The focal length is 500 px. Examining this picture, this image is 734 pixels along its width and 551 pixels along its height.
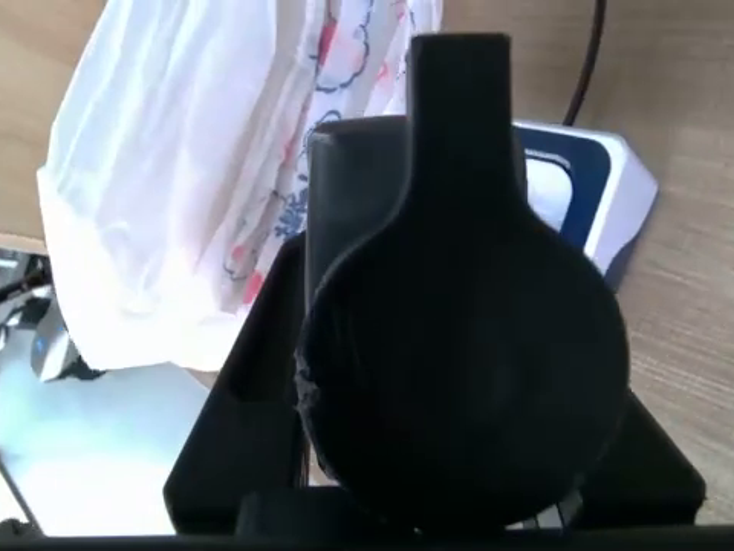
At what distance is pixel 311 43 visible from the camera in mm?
387

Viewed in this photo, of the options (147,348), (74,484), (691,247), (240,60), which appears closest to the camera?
(691,247)

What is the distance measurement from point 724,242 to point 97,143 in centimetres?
35.4

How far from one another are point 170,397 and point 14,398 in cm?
135.8

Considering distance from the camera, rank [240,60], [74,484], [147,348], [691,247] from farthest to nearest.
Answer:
1. [74,484]
2. [240,60]
3. [147,348]
4. [691,247]

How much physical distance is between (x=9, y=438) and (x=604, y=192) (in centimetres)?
304.2

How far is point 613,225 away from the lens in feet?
0.66

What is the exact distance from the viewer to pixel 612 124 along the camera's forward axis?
0.26m

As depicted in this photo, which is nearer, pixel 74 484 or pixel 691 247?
pixel 691 247

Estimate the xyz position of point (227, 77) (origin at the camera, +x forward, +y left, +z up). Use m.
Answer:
(0.378, 0.108, 0.152)

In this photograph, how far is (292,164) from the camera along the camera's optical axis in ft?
1.27

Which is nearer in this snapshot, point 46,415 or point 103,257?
point 103,257

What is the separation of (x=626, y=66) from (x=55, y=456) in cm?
254.9

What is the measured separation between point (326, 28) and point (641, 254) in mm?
279

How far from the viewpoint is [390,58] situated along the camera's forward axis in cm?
34.3

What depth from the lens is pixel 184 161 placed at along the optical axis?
397mm

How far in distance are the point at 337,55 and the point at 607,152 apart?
242 mm

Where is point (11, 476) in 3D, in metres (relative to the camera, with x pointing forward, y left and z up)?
(2.342, 1.722, -0.975)

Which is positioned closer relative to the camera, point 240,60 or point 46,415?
point 240,60

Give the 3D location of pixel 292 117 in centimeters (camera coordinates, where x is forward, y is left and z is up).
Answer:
(39.1, 5.9, 12.5)

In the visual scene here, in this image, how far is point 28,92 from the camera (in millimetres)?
597

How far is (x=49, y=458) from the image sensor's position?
7.068 ft

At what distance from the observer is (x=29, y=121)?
60.9 cm
